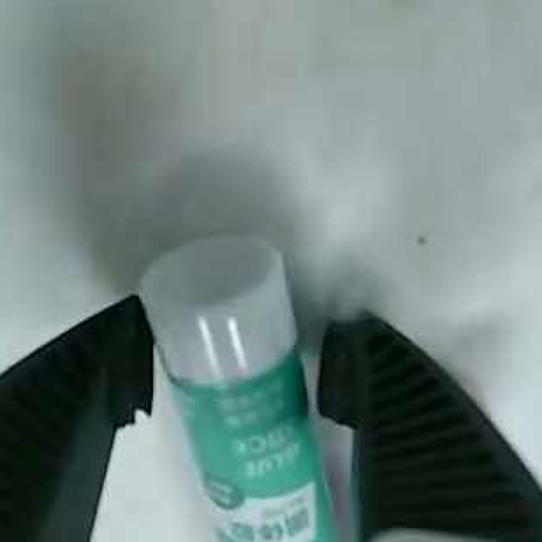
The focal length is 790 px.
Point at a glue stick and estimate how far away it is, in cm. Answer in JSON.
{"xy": [213, 296], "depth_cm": 12.2}
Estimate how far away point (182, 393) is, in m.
0.131
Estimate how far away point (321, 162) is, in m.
0.132
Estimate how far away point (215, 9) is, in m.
0.118
